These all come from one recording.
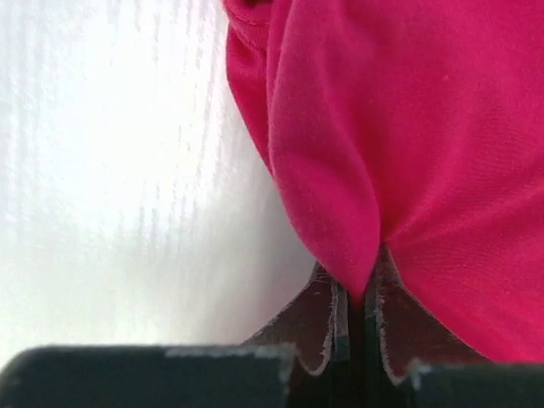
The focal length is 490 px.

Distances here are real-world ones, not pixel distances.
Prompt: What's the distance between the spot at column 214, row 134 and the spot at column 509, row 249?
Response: They're about 9.1 cm apart.

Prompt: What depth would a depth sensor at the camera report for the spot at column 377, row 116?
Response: The depth is 12.5 cm.

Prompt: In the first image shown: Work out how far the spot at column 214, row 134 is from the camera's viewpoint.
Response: That's 13.9 cm.

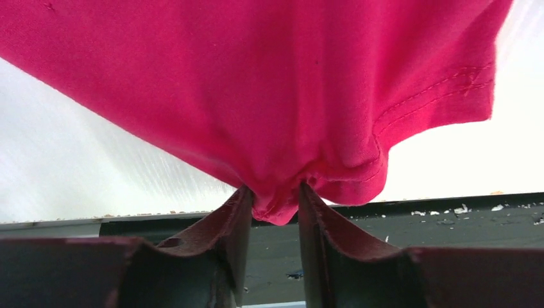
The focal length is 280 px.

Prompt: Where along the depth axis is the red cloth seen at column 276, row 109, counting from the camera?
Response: About 11.6 cm from the camera.

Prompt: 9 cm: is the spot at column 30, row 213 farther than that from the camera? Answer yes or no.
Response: Yes.

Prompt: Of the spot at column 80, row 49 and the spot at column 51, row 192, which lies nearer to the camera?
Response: I'd say the spot at column 80, row 49.

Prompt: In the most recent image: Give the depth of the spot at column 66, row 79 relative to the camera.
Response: Somewhere near 10.3 cm.

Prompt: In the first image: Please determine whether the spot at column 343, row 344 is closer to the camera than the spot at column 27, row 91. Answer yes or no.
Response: Yes.

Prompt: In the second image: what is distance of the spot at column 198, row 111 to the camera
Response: Estimated at 11.7 cm.

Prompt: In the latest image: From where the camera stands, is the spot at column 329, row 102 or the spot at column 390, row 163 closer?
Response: The nearer one is the spot at column 329, row 102.

